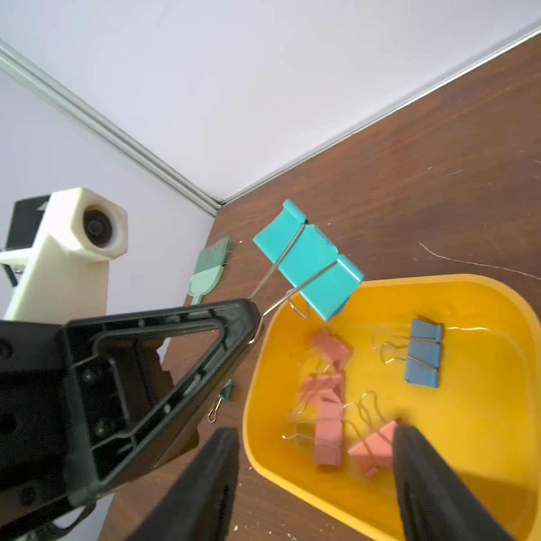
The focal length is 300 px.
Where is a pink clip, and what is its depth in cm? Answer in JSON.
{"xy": [329, 344], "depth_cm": 34.2}
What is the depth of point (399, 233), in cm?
36.5
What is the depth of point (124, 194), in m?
0.668
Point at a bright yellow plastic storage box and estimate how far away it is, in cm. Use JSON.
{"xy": [485, 419], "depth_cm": 22.6}
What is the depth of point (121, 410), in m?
0.131
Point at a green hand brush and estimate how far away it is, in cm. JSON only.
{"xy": [214, 254], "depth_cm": 67.3}
